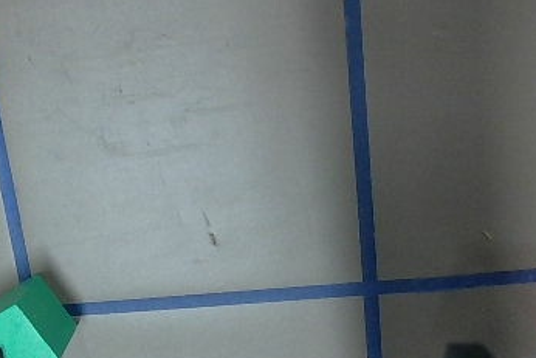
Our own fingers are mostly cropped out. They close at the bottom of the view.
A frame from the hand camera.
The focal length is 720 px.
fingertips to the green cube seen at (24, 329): 13.1 inches
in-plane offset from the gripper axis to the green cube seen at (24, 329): left: 4.5 inches / down: 4.7 inches
